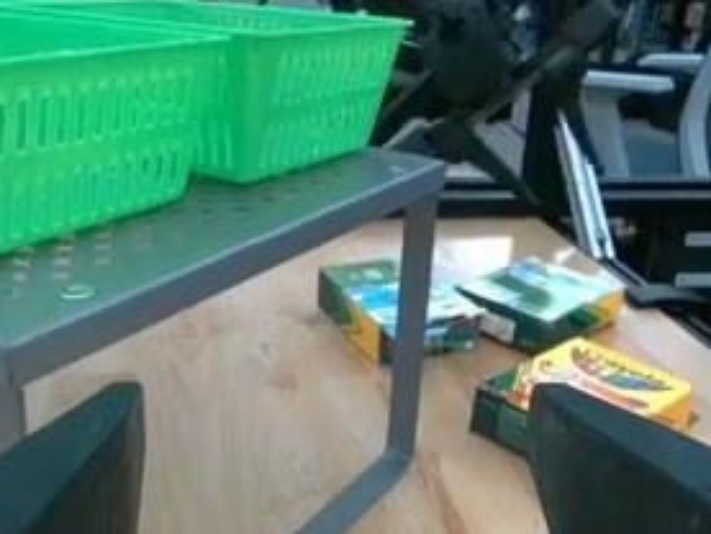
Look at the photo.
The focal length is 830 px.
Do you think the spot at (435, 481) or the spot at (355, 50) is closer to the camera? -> The spot at (355, 50)
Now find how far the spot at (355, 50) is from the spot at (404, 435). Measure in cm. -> 19.4 cm
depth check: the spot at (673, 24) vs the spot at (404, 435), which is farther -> The spot at (673, 24)
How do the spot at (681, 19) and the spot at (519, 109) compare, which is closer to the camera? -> The spot at (519, 109)
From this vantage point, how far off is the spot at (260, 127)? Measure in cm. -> 29.4 cm
